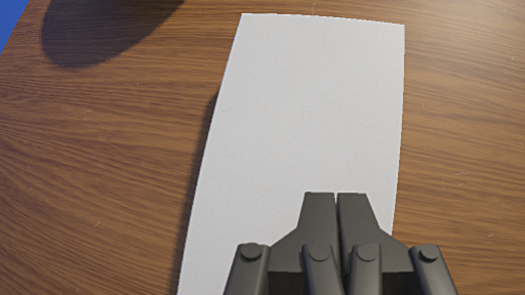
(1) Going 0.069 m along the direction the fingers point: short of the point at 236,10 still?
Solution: Yes
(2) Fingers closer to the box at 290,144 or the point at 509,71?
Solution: box
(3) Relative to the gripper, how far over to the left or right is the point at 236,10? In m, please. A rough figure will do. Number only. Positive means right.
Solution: -0.05
